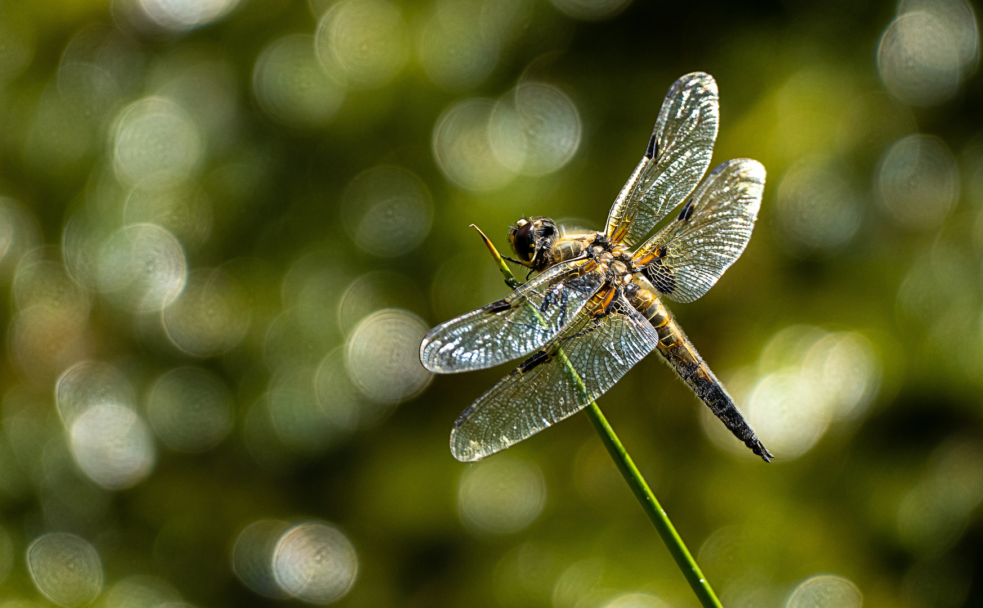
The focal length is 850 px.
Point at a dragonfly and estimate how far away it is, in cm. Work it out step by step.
Position in the image: (609, 287)
Edges: (455, 456), (730, 160)
Size in the image = sqrt((730 - 455)**2 + (456 - 160)**2) = 404 px
Actual size ~ 5.2 cm
Distance = focal length * actual size / size in the image = 850 * 5.2 / 404 = 10.9 cm
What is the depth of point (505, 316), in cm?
10.0
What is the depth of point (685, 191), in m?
0.120
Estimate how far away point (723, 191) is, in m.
0.114
